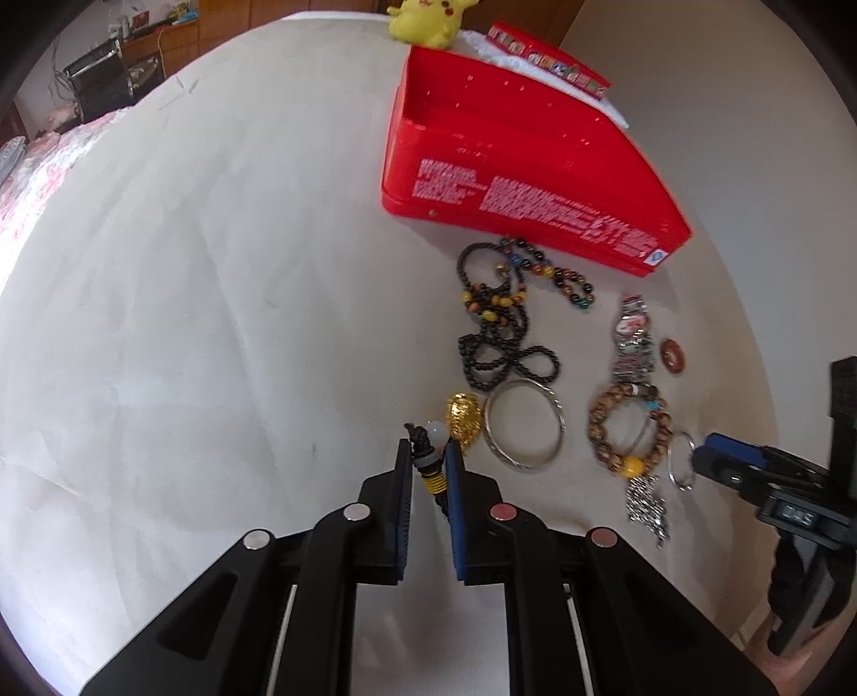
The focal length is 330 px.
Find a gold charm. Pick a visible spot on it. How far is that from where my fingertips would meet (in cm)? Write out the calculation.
Where the fingertips would meet: at (427, 449), depth: about 13.1 cm
Gold charm: at (462, 407), depth: about 15.6 cm
Forward = object depth - fingertip depth = 15.6 - 13.1 = 2.5 cm
Right of the fingertips: about 1.6 cm
Down from the fingertips: about -1.4 cm
Straight-line distance = sqrt(forward^2 + right^2 + down^2) = sqrt(2.5^2 + 1.6^2 + (-1.4)^2) = 3.3 cm
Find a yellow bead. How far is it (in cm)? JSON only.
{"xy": [632, 464], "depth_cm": 16.6}
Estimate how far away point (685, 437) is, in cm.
20.0
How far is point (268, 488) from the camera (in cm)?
12.4
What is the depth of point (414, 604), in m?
0.12
